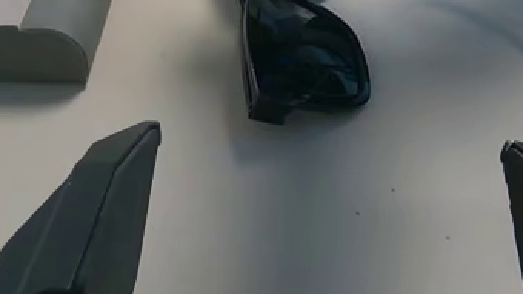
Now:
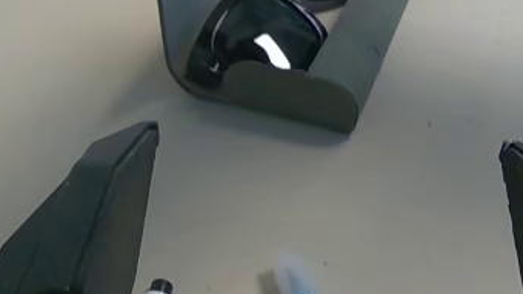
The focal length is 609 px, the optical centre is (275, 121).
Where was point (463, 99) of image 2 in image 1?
[196, 27]
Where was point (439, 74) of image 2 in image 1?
[168, 8]
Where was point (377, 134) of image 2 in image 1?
[114, 77]
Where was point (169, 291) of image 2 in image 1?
out of view
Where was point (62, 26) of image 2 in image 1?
out of view
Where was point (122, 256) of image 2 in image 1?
on the gripper
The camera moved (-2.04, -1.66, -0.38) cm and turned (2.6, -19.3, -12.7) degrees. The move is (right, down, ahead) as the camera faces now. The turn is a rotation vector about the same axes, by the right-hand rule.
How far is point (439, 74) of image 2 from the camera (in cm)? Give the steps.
Match in image 1: (168, 8)
Lens distortion: small
With the camera's turn undone = (168, 8) rotated by (-2.6, 19.3, 12.7) degrees = (398, 38)
Shift in x = 398 - 439 = -41 px
Pixels from centre = 398 - 275 = 123 px
Depth = (focal length * move right - pixels from centre * move ahead) / shift = (609 * (-2.04) - 123 * (-0.38)) / (-41) = (-1242.36 - (-46.74)) / (-41) = -1195.62 / (-41) = 29.2 cm
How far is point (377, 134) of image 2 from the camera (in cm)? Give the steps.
Match in image 1: (114, 77)
Lens distortion: small
With the camera's turn undone = (114, 77) rotated by (-2.6, 19.3, 12.7) degrees = (331, 95)
Shift in x = 331 - 377 = -46 px
Pixels from centre = 331 - 275 = 56 px
Depth = (focal length * move right - pixels from centre * move ahead) / shift = (609 * (-2.04) - 56 * (-0.38)) / (-46) = (-1242.36 - (-21.28)) / (-46) = -1221.08 / (-46) = 26.5 cm
